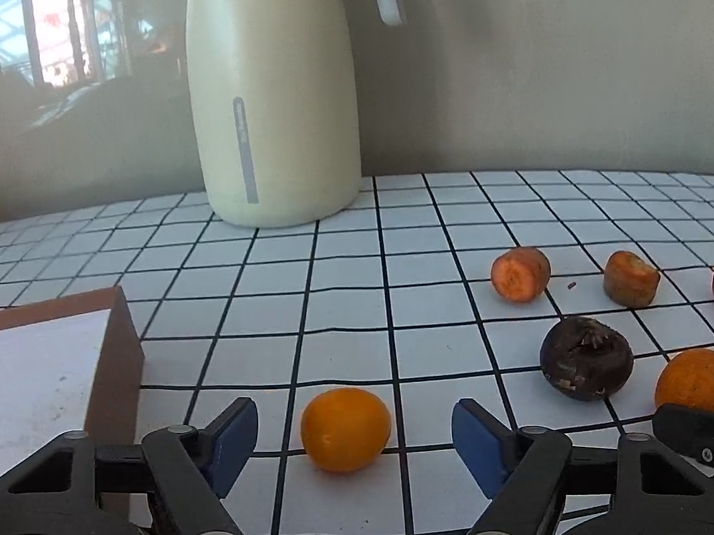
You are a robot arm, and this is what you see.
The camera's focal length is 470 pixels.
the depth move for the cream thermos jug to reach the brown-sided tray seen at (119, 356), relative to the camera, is closer
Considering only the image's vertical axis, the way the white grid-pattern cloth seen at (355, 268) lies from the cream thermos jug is down.
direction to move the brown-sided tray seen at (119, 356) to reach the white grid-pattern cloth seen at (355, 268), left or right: right
